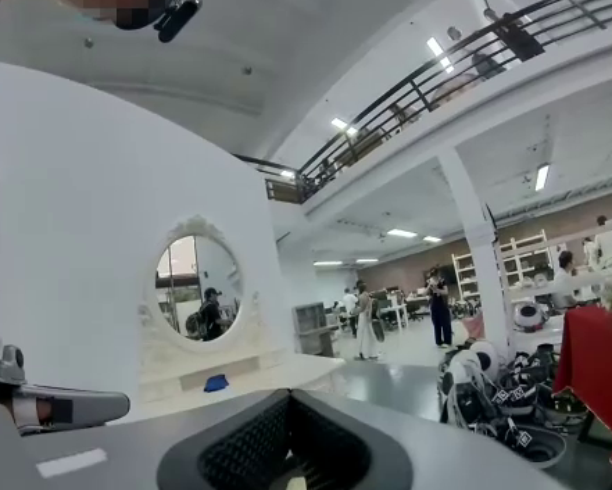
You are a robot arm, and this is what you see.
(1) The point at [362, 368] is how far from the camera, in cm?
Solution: 263.6 cm.
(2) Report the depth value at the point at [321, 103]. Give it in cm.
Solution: About 421.0 cm.
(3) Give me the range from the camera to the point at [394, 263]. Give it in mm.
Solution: Looks like 5845 mm.
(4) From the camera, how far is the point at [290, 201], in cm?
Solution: Roughly 371.7 cm.
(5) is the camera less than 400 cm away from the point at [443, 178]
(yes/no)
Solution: yes
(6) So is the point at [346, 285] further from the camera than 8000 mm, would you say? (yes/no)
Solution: no
